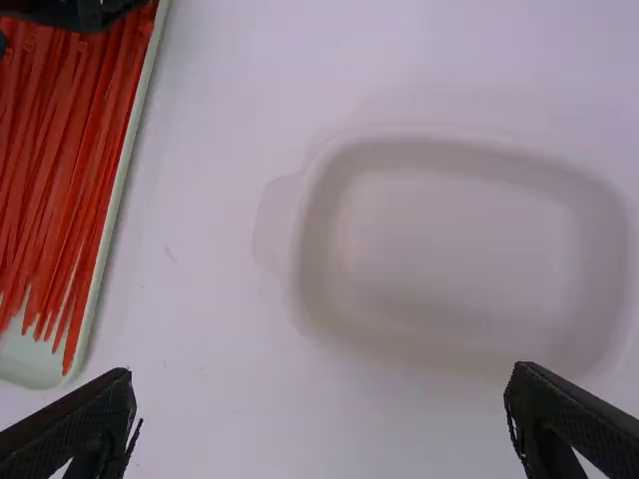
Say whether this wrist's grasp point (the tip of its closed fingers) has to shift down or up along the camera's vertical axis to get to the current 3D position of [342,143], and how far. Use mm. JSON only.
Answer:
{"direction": "up", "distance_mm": 97}

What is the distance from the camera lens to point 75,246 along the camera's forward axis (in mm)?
302

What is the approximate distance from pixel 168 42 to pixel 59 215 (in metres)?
0.16

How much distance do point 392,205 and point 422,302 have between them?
69mm

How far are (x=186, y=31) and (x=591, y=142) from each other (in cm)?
30.7

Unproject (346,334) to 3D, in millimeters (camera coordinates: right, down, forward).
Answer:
(18, 62, 268)

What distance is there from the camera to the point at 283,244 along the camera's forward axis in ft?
0.78

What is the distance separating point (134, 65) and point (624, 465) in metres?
0.35

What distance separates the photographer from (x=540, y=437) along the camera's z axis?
0.08m

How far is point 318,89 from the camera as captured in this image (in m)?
0.29

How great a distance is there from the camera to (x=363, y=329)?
0.27 meters

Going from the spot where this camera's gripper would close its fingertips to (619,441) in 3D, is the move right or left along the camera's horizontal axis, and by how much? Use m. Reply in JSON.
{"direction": "right", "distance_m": 0.046}

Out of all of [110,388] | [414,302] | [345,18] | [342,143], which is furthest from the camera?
[345,18]

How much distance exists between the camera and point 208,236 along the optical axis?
0.29 m

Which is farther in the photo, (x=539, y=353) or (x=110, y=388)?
(x=539, y=353)

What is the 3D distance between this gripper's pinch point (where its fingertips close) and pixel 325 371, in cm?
18.2

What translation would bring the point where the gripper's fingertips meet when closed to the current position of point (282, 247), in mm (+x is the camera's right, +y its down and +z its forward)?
(-24, -32, 144)

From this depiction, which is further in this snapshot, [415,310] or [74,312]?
[74,312]

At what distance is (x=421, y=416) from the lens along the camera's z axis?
25.6 centimetres

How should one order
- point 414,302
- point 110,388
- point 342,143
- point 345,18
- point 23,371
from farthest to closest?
point 23,371 > point 345,18 > point 414,302 > point 342,143 > point 110,388

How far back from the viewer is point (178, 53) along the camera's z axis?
30.8cm

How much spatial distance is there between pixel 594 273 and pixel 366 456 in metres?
0.18

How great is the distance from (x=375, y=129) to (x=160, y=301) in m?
0.20

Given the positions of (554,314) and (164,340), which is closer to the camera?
(554,314)

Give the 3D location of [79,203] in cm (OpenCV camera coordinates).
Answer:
(-18.9, -3.2, 30.4)

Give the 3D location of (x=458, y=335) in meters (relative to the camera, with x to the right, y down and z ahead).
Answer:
(0.090, 0.060, 0.254)

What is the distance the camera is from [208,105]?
0.985ft
